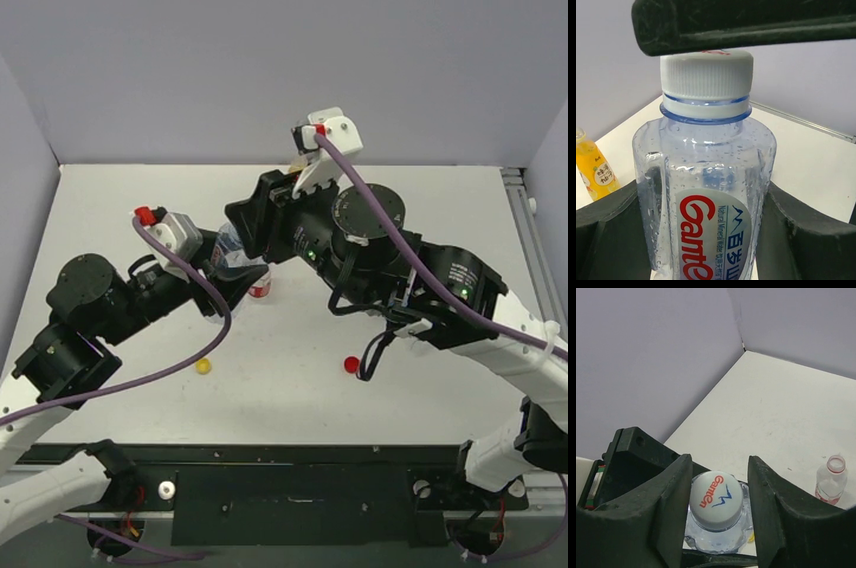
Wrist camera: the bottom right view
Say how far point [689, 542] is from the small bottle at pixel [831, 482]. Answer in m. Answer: Approximately 0.394 meters.
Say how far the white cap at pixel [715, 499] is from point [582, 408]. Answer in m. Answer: Approximately 0.574 meters.
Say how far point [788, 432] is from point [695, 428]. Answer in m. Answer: Approximately 0.297 meters.
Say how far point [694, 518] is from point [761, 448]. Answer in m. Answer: Approximately 0.585 meters.
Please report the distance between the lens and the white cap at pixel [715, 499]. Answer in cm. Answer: That's 14.2 centimeters.
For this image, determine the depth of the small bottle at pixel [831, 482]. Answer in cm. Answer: Approximately 47.9 centimeters.
